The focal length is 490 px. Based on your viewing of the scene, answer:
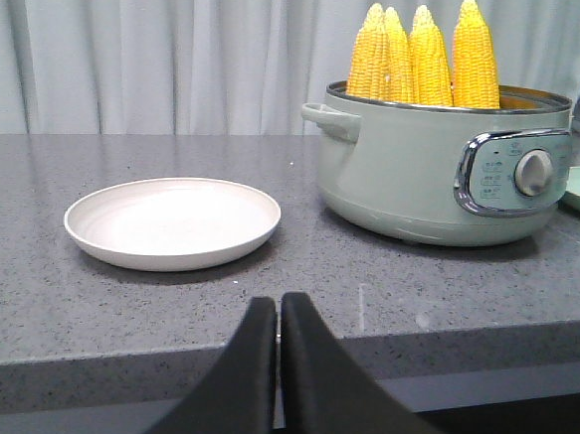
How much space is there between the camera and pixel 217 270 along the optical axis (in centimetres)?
41.4

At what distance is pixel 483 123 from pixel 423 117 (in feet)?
0.155

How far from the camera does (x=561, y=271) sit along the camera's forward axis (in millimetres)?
445

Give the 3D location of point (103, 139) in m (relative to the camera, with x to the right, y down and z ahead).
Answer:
(-0.319, -0.133, 0.836)

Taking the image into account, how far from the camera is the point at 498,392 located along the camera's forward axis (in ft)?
1.288

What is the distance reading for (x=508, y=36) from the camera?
97.3 cm

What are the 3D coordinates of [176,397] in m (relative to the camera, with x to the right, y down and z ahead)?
(-0.075, 0.119, 0.328)

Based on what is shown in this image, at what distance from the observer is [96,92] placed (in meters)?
0.862

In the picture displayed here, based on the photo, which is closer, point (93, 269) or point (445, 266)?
point (93, 269)

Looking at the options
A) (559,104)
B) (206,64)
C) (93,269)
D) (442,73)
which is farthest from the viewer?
(206,64)

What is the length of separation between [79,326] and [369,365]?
202mm

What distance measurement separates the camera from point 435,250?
471mm

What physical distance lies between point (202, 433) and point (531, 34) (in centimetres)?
109.7

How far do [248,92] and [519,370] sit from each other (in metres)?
0.678

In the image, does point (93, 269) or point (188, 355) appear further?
point (93, 269)

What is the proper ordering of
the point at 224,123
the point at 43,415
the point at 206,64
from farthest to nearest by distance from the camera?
1. the point at 224,123
2. the point at 206,64
3. the point at 43,415

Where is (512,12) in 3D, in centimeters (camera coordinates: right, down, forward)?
(42.6, -39.3, 95.5)

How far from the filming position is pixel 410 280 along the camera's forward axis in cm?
41.7

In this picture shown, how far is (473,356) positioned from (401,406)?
0.322m

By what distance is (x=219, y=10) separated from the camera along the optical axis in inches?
33.10

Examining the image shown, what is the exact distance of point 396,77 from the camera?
558mm

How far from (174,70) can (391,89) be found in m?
0.475
